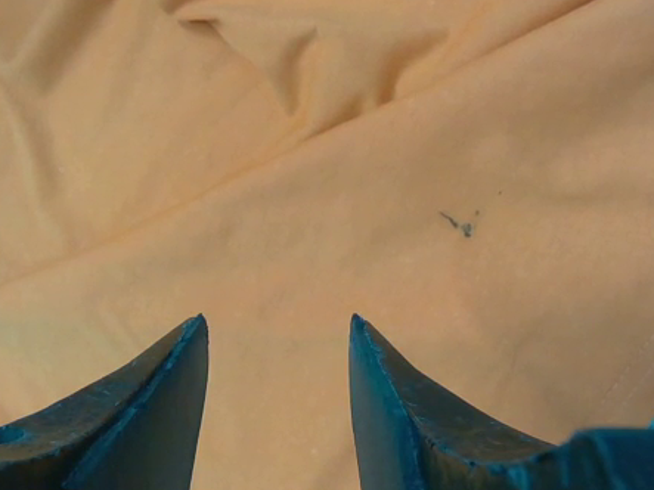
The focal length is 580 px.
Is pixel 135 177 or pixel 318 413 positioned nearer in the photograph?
pixel 318 413

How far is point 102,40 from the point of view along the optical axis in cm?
29.1

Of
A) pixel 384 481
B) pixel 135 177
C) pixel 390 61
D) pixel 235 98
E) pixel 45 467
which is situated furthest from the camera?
pixel 135 177

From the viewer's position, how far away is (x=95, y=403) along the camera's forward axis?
88 mm

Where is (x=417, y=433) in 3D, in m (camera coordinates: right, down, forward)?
(0.012, 0.025, 0.077)

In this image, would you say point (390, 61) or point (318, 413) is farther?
point (318, 413)

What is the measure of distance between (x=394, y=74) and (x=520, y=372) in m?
0.132

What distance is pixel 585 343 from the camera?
8.96 inches

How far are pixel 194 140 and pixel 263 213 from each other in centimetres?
5.1

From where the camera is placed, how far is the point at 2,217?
0.329m

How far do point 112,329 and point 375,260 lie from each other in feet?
0.502

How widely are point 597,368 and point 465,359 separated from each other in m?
0.049

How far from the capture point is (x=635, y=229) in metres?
0.218

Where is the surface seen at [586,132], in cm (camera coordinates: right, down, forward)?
(9.6, -4.2, 22.0)

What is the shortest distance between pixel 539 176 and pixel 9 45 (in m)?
0.284

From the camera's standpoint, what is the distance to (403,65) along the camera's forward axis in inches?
9.51

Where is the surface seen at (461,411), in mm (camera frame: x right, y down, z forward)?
(20, 25, 88)

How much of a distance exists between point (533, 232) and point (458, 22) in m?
0.087

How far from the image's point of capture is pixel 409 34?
23.9 centimetres

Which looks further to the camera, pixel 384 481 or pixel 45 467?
pixel 384 481

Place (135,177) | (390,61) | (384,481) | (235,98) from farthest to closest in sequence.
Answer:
(135,177)
(235,98)
(390,61)
(384,481)

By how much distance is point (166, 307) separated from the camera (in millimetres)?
294

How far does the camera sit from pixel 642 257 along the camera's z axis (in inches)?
8.59
